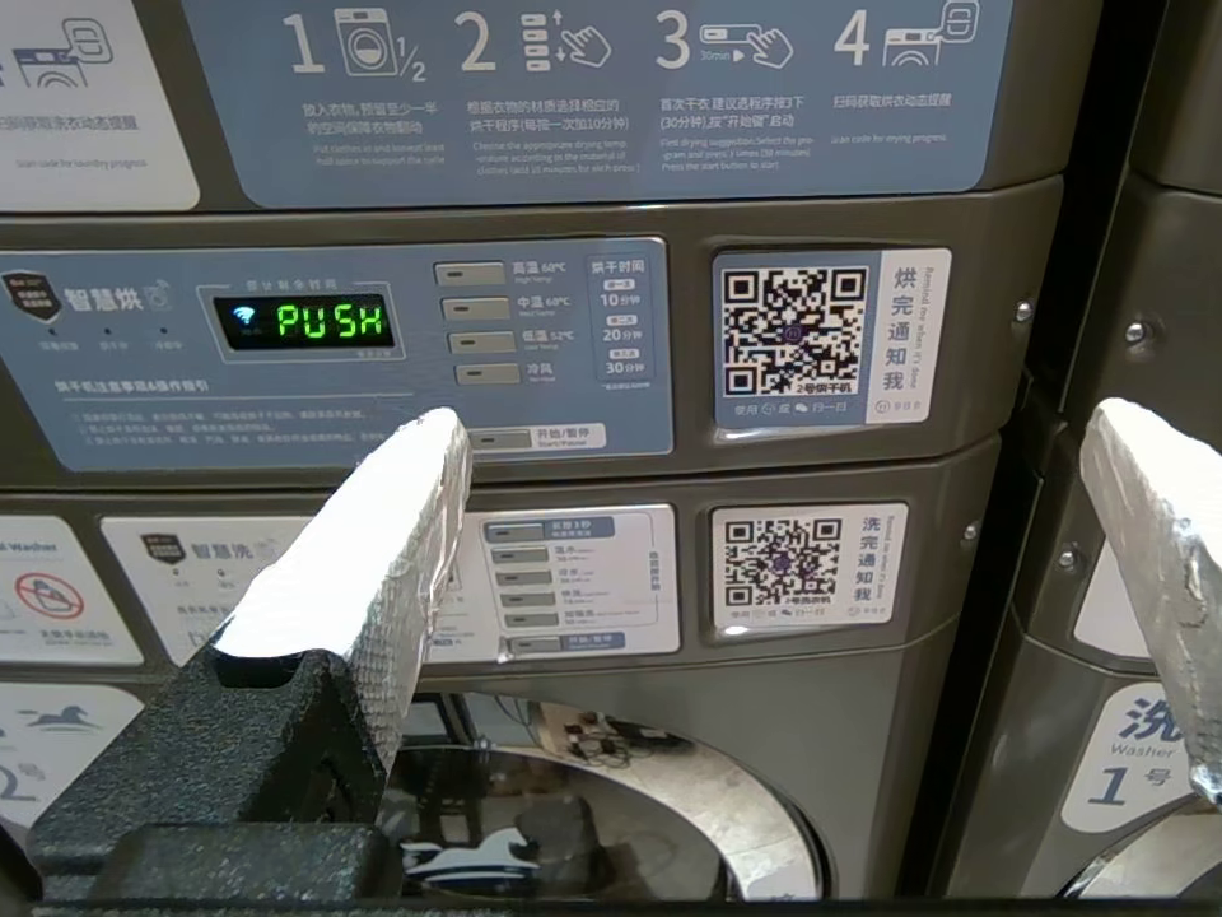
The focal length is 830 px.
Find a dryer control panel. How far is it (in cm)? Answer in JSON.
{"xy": [315, 345], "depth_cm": 34.9}
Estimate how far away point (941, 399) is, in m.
0.387
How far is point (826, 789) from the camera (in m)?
0.565
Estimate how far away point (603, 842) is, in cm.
59.8
